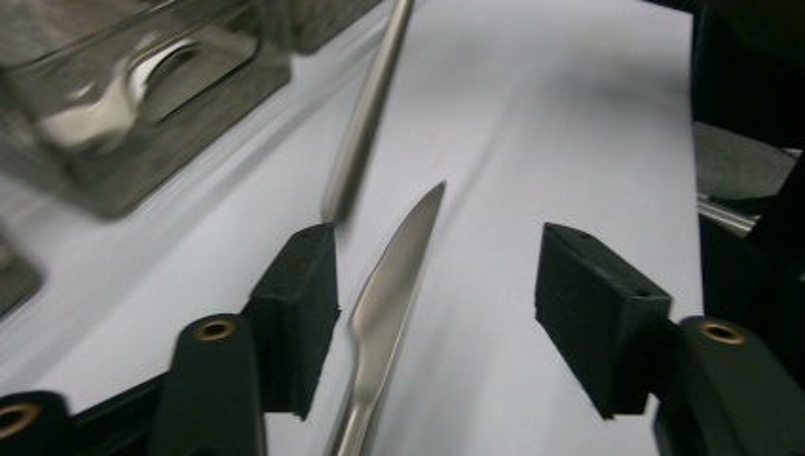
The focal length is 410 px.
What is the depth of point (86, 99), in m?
0.153
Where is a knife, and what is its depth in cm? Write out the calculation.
Pixel: (380, 312)
Edges: (356, 309), (405, 324)
Span in pixels = √((405 - 356)² + (324 - 309)²) = 51 px
True span ≈ 2.2 cm
Depth = focal length × true span / span in pixels = 410 × 2.2 / 51 = 17.7 cm
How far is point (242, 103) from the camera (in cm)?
23.5
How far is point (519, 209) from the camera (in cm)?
22.2
